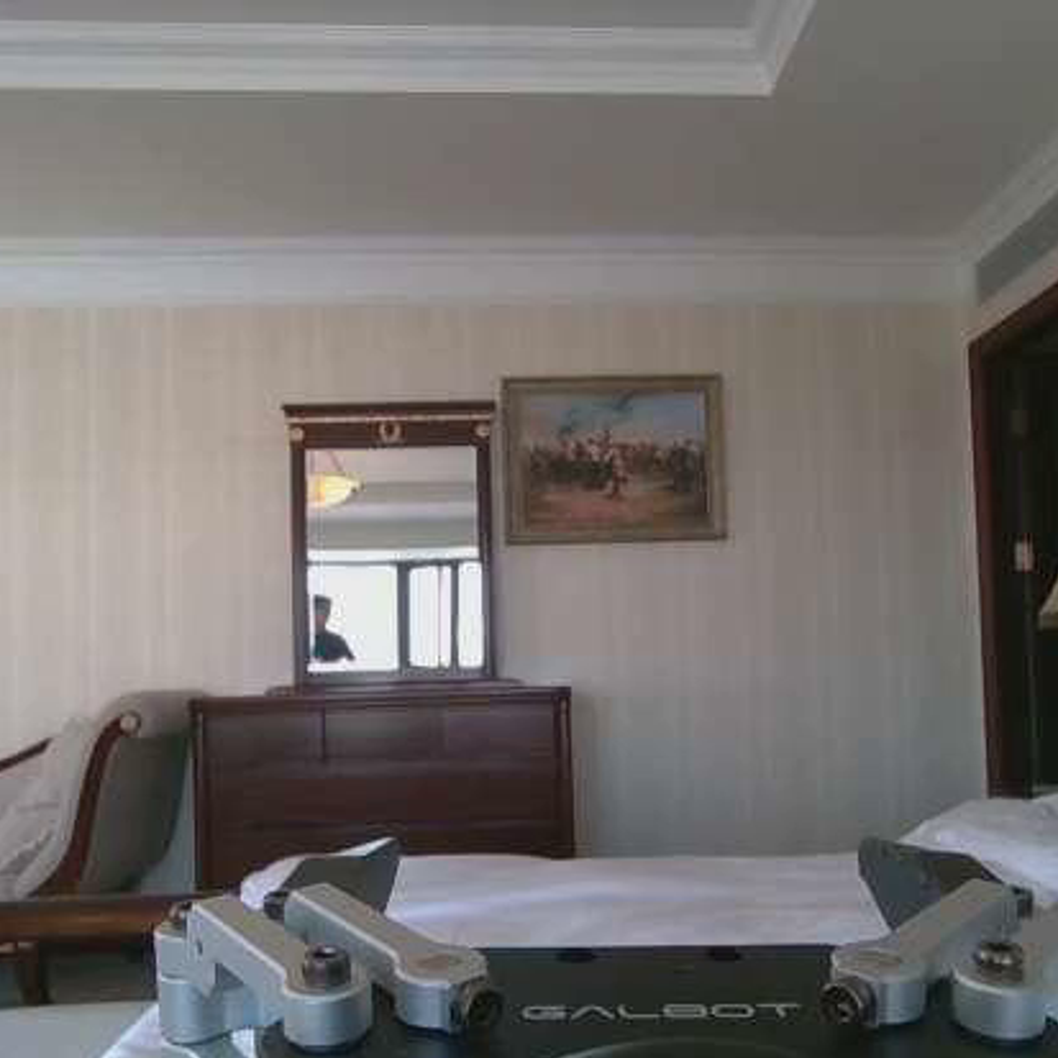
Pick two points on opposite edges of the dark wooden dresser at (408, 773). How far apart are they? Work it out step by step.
Actual size: about 112.1 cm
Edge pixels: (197, 794), (569, 758)
Size in the image = sqrt((569 - 197)^2 + (794 - 758)^2) = 374 px
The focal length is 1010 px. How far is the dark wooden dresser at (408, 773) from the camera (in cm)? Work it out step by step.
Depth = focal length * actual size / size in the image = 1010 * 112.1 / 374 = 302.7 cm
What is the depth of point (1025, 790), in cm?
352.0
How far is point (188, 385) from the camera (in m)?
3.524
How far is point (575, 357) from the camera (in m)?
3.642
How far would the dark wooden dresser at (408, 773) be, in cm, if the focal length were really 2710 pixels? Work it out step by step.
Depth = focal length * actual size / size in the image = 2710 * 112.1 / 374 = 812.3 cm
